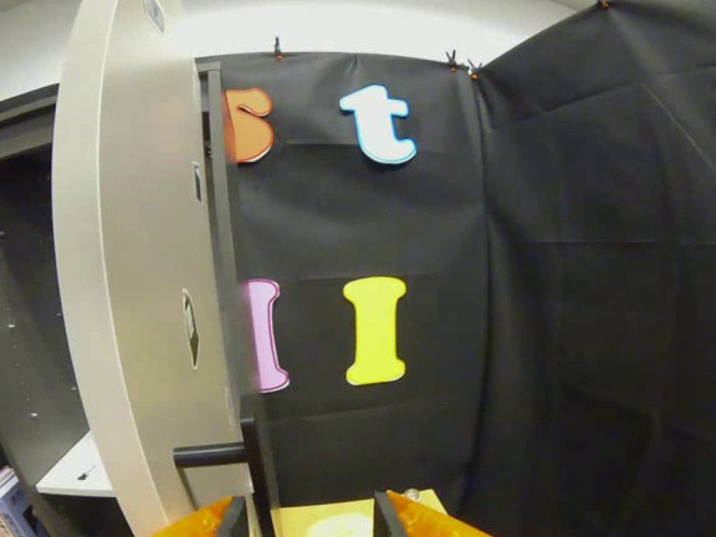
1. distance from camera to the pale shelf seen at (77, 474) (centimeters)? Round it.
The depth is 42 centimeters.
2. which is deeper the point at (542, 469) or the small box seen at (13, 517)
The point at (542, 469) lies farther out.
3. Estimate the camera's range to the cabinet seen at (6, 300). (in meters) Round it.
0.42 meters or so.
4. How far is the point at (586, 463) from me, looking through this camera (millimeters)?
Roughly 731 millimeters from the viewpoint.
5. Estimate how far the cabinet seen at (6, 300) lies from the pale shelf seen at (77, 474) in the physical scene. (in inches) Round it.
About 13 inches.
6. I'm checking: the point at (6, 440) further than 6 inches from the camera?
Yes
